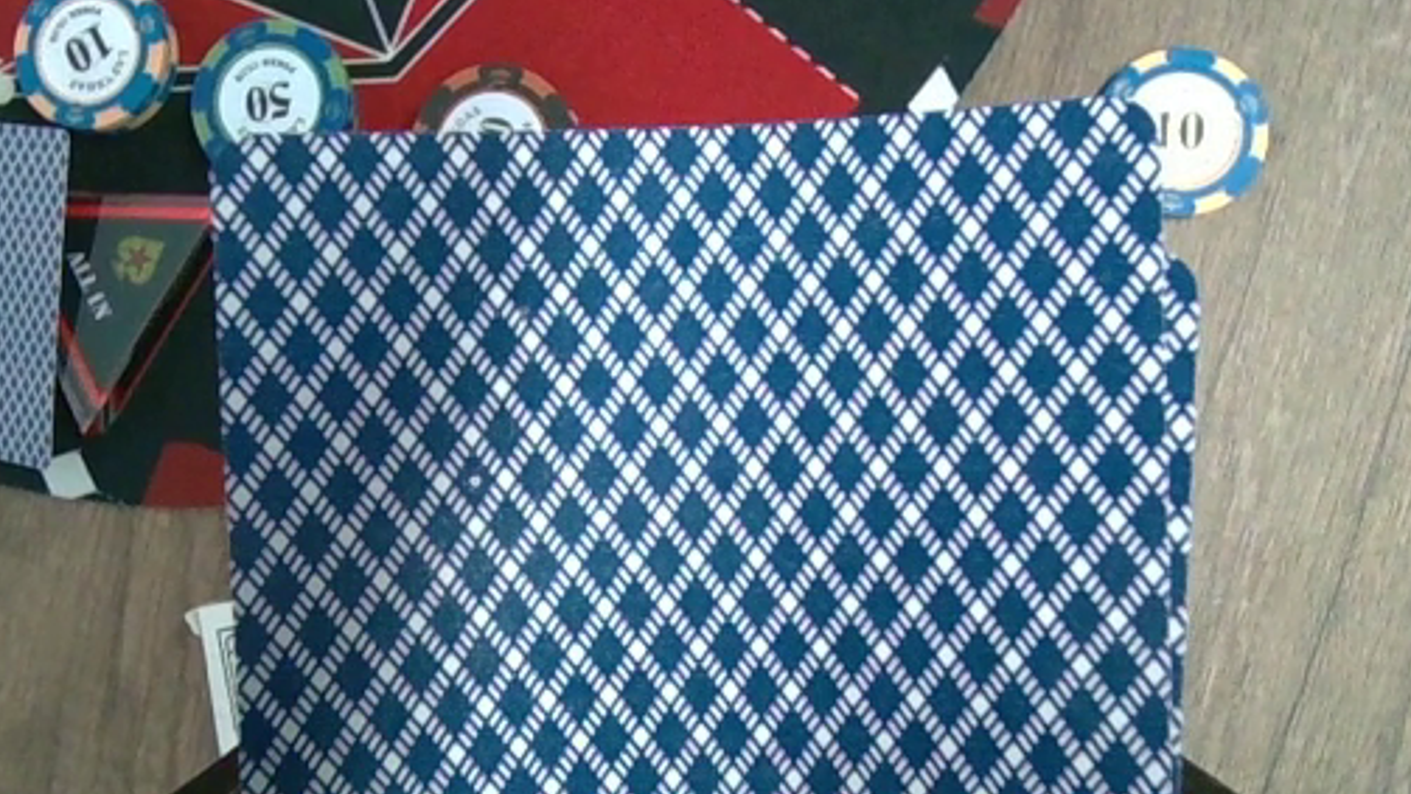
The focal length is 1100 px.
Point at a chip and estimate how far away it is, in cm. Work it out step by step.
Pixel: (1204, 105)
Edges: (1164, 52), (1236, 196)
Size in pixels = sqrt((1236 - 1164)^2 + (196 - 52)^2) = 161 px
Real size: about 3.8 cm
Distance from the camera = focal length * real size / size in pixels = 1100 * 3.8 / 161 = 26.0 cm
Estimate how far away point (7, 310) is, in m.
0.275
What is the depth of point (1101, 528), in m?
0.068
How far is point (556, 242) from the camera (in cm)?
7.1
